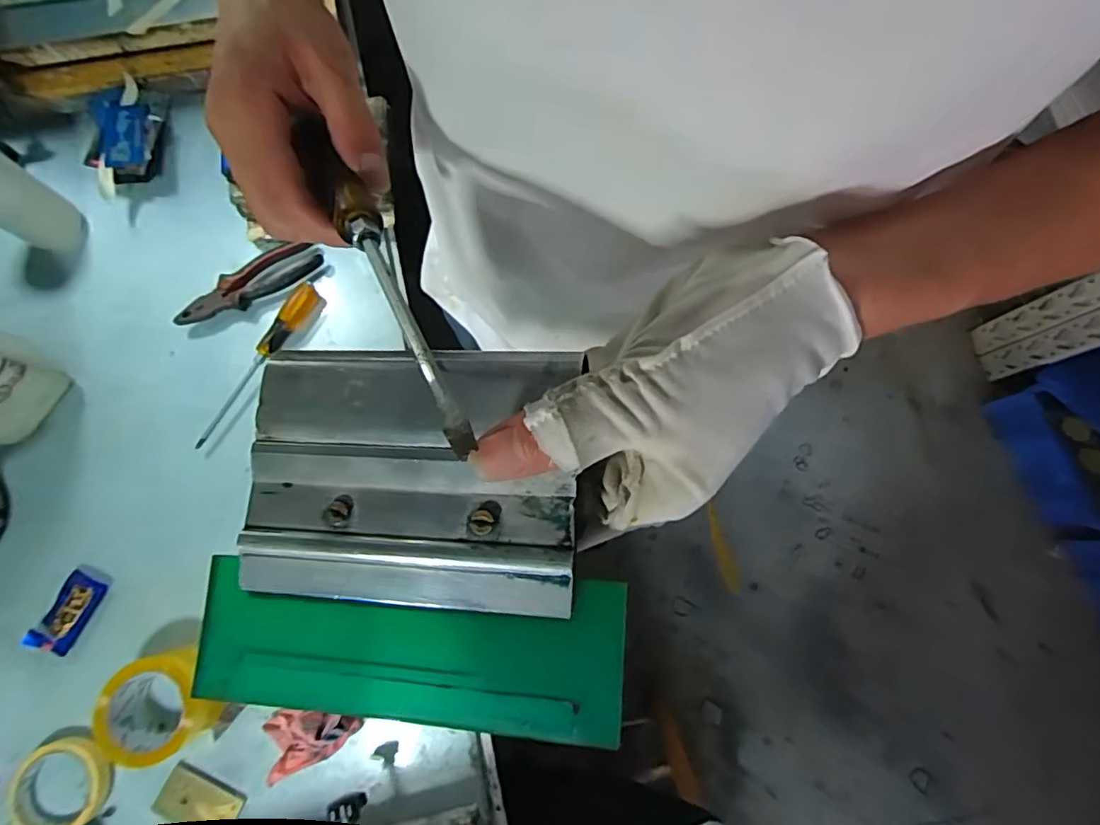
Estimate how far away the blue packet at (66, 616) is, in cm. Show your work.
Edges: (101, 571), (42, 651)
True size across the line of sight ~ 11.5 cm
Size in the image = sqrt((101 - 42)**2 + (651 - 571)**2) = 99 px
Focal length ~ 560 px
Distance from the camera = focal length * true size / size in the image = 560 * 11.5 / 99 = 65.1 cm
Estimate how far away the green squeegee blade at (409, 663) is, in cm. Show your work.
Edges: (200, 638), (623, 666)
True size across the line of sight ~ 14.5 cm
Size in the image = sqrt((623 - 200)**2 + (666 - 638)**2) = 424 px
Distance from the camera = focal length * true size / size in the image = 560 * 14.5 / 424 = 19.2 cm
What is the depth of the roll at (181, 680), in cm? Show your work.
Edges: (110, 761), (224, 703)
True size across the line of sight ~ 13.8 cm
Size in the image = sqrt((224 - 110)**2 + (761 - 703)**2) = 128 px
Distance from the camera = focal length * true size / size in the image = 560 * 13.8 / 128 = 60.4 cm
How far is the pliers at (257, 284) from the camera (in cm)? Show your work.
Edges: (174, 323), (318, 248)
True size across the line of sight ~ 20.8 cm
Size in the image = sqrt((318 - 174)**2 + (323 - 248)**2) = 162 px
Distance from the camera = focal length * true size / size in the image = 560 * 20.8 / 162 = 71.9 cm
